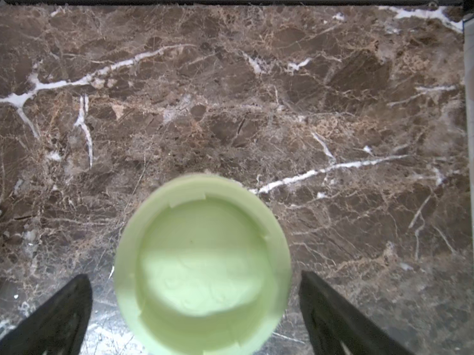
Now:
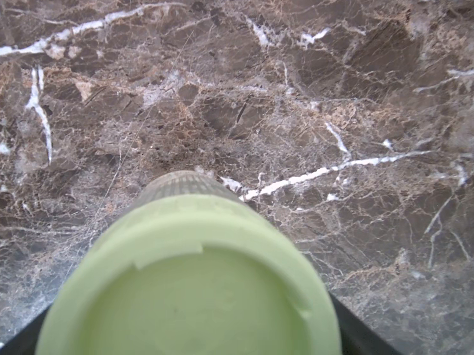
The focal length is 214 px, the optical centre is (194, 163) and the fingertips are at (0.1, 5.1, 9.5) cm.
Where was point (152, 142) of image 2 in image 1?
[169, 150]
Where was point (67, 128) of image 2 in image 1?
[104, 140]
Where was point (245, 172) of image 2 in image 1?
[246, 174]
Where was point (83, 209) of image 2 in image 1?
[115, 204]
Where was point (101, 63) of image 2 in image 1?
[131, 91]
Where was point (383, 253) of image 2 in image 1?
[371, 246]
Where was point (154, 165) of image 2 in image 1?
[171, 169]
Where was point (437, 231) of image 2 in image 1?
[420, 226]
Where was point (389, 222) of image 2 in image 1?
[375, 217]
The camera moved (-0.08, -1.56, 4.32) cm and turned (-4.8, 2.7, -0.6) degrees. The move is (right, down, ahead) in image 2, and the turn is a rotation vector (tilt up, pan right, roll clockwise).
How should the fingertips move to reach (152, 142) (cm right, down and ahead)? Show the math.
Match in image 1: (169, 150)
Lens distortion: small
Without the rotation = (169, 150) rotated by (4.8, -2.7, 0.6) degrees = (159, 131)
Disparity in y = 131 - 142 = -11 px
Pixels from centre = 131 - 163 = -32 px
Depth = (focal length · move down - pixels from centre · move ahead) / disparity = (214 · (-1.56) - (-32) · 4.32) / (-11) = (-333.84 - (-138.24)) / (-11) = -195.6 / (-11) = 17.8 cm
Right of the camera = (x - centre x) · depth / focal length = (152 - 194) · 17.8 / 214 = -3.5 cm
Down from the camera = (y - centre y) · depth / focal length = (142 - 163) · 17.8 / 214 = -1.7 cm
Offset = (right, down, depth) - fingertips = (-3.5, -1.7, 17.8) - (0.1, 5.1, 9.5) = (-3.6, -6.8, 8.3) cm
Is that point where the fingertips would close? no
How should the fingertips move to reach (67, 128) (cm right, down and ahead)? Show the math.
Match in image 1: (104, 140)
Lens distortion: small
Without the rotation = (104, 140) rotated by (4.8, -2.7, 0.6) degrees = (91, 120)
Disparity in x = 91 - 67 = 24 px
Pixels from centre = 91 - 194 = -103 px
Depth = (focal length · move right - pixels from centre · move ahead) / disparity = (214 · (-0.08) - (-103) · 4.32) / 24 = (-17.12 - (-444.96)) / 24 = 427.84 / 24 = 17.8 cm
Right of the camera ≈ -10.6 cm
Down from the camera ≈ -2.7 cm
Offset = (right, down, depth) - fingertips = (-10.6, -2.7, 17.8) - (0.1, 5.1, 9.5) = (-10.7, -7.8, 8.3) cm
Is that point where the fingertips would close? no
